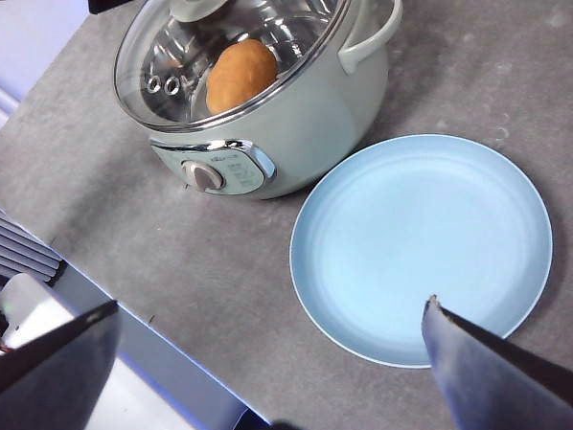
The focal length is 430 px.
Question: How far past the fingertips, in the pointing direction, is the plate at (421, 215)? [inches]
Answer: Roughly 9.3in

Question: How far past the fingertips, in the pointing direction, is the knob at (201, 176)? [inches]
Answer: Roughly 10.2in

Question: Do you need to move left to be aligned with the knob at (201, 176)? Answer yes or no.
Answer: Yes

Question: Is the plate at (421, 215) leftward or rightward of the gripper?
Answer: Right

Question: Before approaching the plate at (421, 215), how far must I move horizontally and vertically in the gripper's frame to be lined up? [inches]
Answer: Right: 5.0in; down: 2.0in

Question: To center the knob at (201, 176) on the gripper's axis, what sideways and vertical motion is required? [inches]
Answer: Left: 2.5in; down: 0.9in

